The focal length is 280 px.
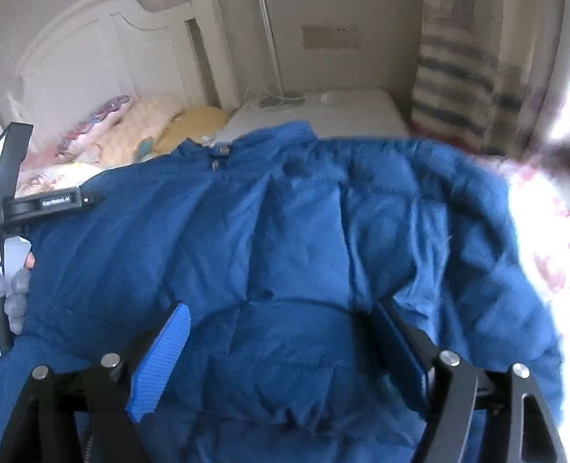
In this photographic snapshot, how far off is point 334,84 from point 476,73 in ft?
1.72

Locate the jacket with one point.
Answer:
(282,229)

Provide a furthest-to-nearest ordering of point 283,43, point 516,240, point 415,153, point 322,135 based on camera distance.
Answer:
point 283,43 > point 322,135 > point 415,153 > point 516,240

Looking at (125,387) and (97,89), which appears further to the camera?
(97,89)

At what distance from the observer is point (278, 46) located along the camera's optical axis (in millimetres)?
790

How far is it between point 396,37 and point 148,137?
2.889ft

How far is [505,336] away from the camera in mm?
99

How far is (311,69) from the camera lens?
842mm

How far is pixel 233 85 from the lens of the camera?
886 mm

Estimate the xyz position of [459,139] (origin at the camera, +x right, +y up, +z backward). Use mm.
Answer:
(437, 229, -565)

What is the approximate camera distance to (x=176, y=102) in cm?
91.6

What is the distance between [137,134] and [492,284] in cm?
91.6

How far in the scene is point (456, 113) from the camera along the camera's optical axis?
0.54m

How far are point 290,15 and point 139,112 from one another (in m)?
0.62

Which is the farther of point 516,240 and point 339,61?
point 339,61

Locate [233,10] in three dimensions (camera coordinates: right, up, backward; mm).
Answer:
(-168, 743, -695)

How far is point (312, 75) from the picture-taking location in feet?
2.81

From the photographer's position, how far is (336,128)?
66.5 cm
